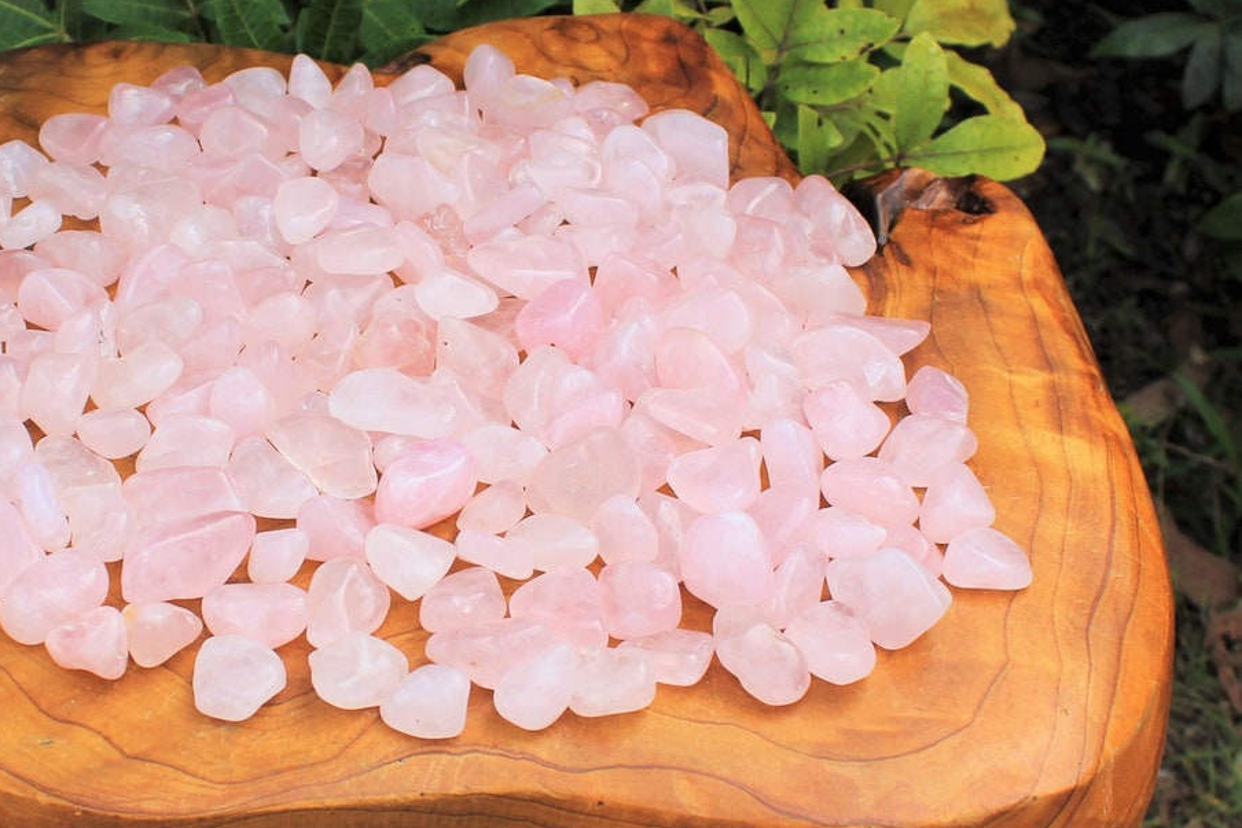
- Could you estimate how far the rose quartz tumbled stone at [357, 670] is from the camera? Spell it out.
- Fifty-five centimetres.
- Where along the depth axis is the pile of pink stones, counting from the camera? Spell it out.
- Fifty-nine centimetres.
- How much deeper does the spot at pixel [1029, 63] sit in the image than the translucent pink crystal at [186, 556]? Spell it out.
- Fifty centimetres.
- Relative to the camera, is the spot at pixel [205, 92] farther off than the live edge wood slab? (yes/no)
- Yes.
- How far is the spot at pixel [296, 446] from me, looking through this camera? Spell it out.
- Fifty-nine centimetres.
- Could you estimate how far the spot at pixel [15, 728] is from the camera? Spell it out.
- Fifty-four centimetres.
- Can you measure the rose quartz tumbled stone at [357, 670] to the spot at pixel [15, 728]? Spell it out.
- Eight centimetres.
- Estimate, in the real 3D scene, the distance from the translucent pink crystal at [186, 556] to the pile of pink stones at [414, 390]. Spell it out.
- Seven centimetres.
